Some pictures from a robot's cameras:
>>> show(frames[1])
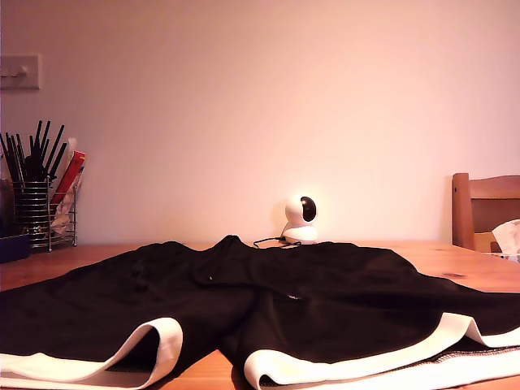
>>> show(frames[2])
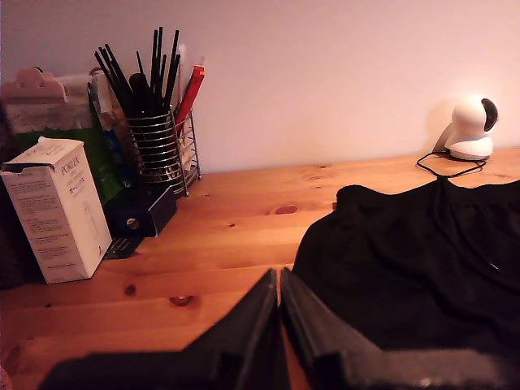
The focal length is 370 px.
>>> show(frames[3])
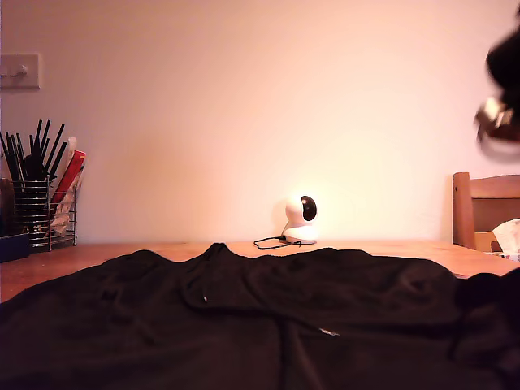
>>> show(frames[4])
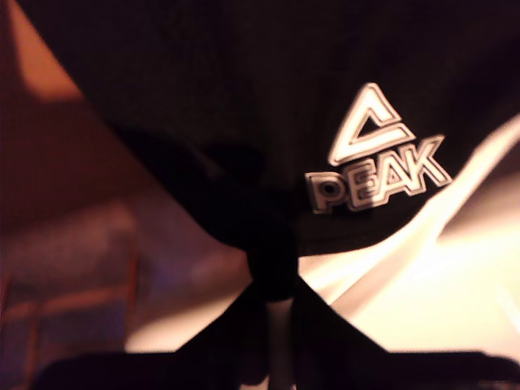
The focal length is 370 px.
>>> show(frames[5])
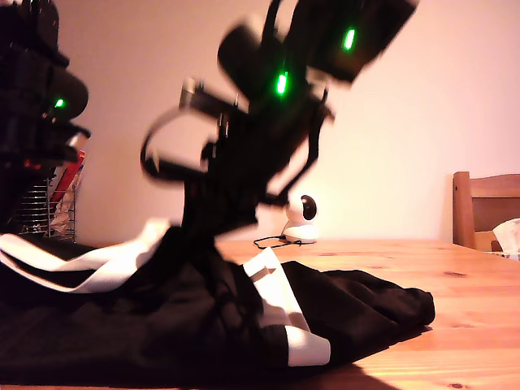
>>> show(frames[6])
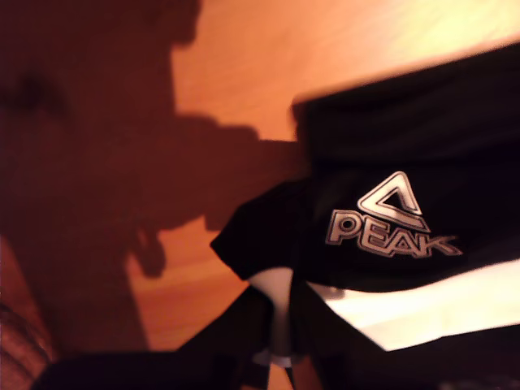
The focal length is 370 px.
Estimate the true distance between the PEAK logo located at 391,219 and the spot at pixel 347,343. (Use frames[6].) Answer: Around 0.104 meters
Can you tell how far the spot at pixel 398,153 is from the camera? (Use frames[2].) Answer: Around 0.791 meters
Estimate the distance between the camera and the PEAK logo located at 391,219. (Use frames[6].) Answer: Around 0.174 meters
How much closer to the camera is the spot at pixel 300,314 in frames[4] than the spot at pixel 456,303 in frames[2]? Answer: 0.246 meters
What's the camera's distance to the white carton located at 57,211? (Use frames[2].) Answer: Around 0.417 meters
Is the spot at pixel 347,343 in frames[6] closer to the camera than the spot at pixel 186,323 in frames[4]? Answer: Yes
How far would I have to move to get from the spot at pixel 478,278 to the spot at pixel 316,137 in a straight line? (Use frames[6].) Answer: Around 0.103 meters
